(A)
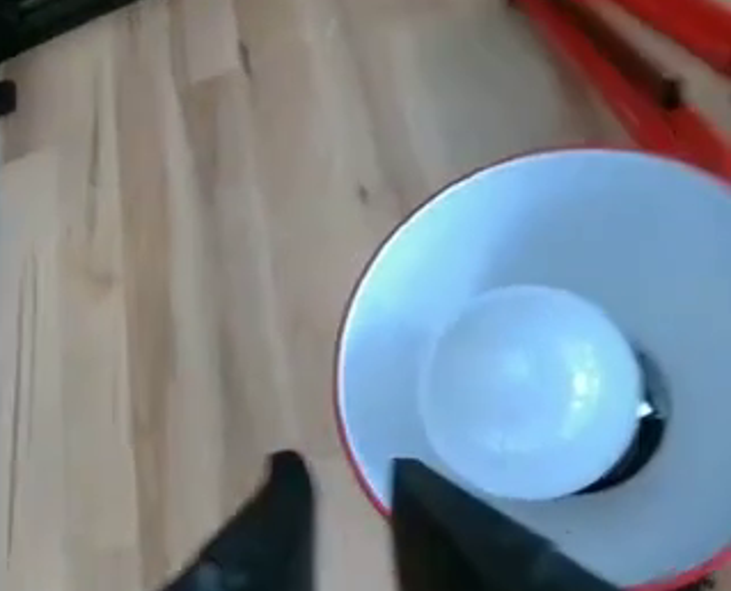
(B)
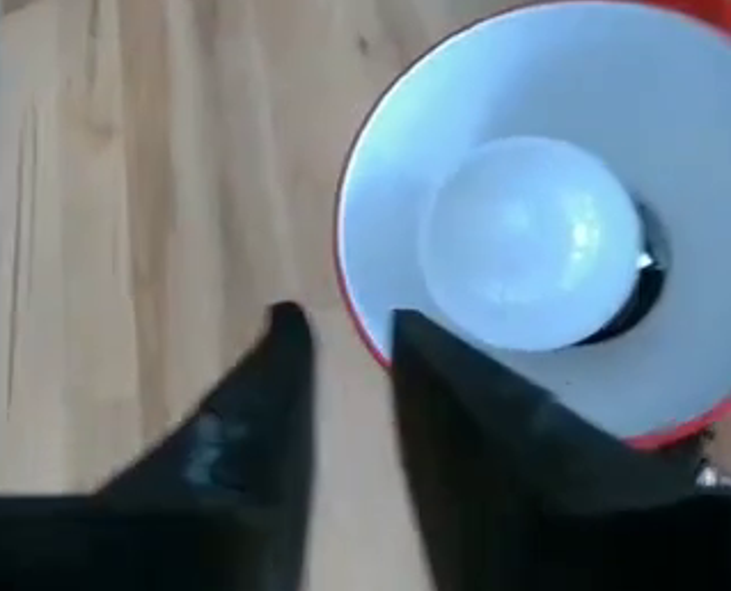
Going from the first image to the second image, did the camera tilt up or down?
Down
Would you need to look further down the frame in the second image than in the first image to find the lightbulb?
No
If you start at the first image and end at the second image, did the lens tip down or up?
Down
